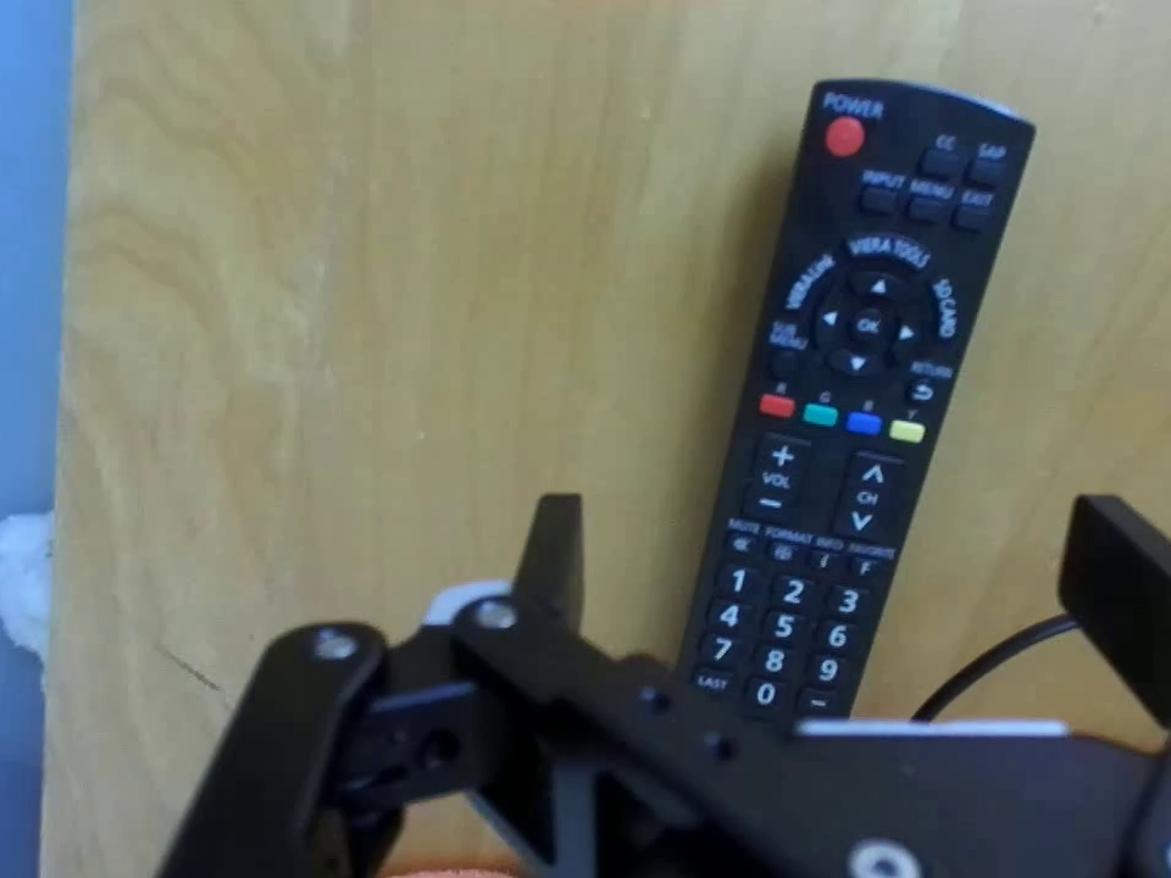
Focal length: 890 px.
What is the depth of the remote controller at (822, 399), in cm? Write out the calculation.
True span ≈ 4.8 cm
Opposite edges: (746, 379), (939, 431)
Span in the image = sqrt((939 - 746)^2 + (431 - 379)^2) = 200 px
Distance = focal length * true span / span in the image = 890 * 4.8 / 200 = 21.4 cm
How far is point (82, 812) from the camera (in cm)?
29.7
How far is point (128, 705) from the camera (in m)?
0.28
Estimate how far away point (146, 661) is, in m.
0.28
